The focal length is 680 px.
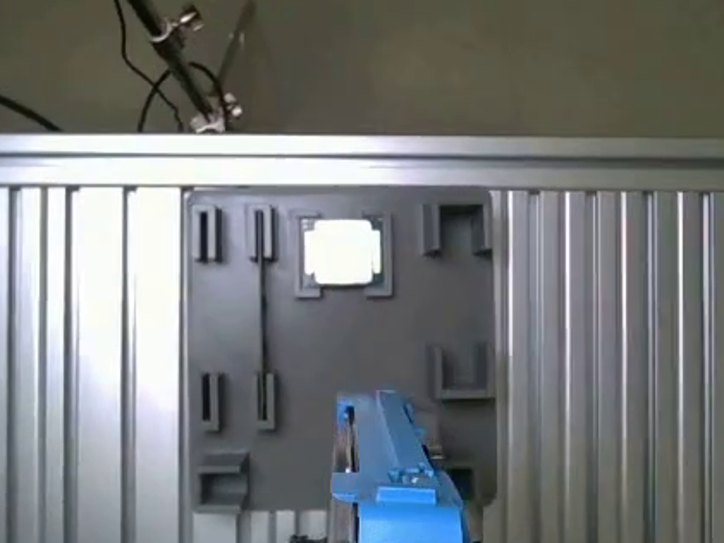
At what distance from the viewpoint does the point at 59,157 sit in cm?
46.3

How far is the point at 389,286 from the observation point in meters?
0.450

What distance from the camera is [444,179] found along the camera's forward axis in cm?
47.2

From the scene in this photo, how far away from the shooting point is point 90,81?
50.72 inches

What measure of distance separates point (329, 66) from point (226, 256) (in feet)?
3.101

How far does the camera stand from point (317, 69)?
1.315 meters

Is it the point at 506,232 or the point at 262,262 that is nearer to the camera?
the point at 262,262

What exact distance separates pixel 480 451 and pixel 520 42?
108.0 centimetres

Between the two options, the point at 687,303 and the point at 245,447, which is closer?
the point at 245,447

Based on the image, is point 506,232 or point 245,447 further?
point 506,232

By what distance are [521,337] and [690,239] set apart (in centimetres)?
13.8

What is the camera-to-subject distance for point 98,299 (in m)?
0.452

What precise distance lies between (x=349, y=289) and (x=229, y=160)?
0.123 metres

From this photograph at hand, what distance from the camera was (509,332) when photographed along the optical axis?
1.544 ft

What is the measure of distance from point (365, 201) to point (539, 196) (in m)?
0.123

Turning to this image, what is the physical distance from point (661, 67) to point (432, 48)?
17.73 inches

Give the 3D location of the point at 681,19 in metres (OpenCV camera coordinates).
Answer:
(0.625, -0.492, 1.373)

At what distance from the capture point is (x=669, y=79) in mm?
1363

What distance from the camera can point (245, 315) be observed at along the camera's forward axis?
452 mm

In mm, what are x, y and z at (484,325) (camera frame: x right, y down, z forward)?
(83, 37, 464)

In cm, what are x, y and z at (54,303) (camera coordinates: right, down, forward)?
(-20.9, 2.2, 44.9)

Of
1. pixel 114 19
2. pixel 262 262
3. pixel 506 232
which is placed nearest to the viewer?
pixel 262 262

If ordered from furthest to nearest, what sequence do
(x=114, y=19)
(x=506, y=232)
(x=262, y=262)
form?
(x=114, y=19)
(x=506, y=232)
(x=262, y=262)
